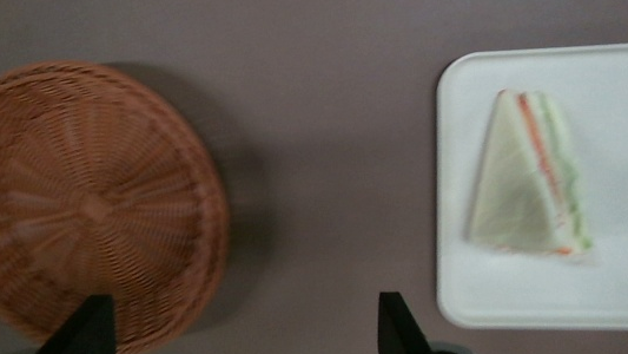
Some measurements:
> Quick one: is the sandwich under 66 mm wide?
no
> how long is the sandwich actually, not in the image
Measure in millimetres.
Estimated 148 mm.
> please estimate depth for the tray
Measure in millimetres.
396 mm or so.
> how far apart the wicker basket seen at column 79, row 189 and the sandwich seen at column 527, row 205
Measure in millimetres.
I get 441 mm.
